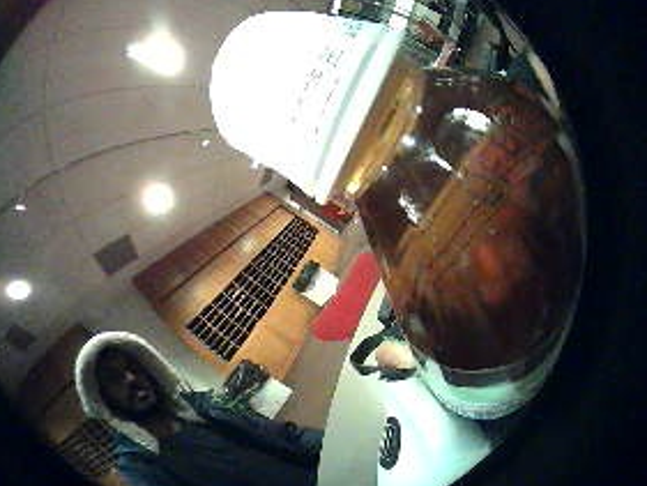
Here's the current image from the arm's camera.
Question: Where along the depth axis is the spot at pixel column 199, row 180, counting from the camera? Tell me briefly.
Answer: Approximately 7.1 ft.

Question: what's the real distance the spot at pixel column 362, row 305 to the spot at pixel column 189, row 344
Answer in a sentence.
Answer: It's about 9.0 ft.

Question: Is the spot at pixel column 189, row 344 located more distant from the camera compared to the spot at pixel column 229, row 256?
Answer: No.

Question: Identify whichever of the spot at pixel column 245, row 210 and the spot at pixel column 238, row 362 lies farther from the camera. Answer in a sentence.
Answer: The spot at pixel column 245, row 210, it's more distant.

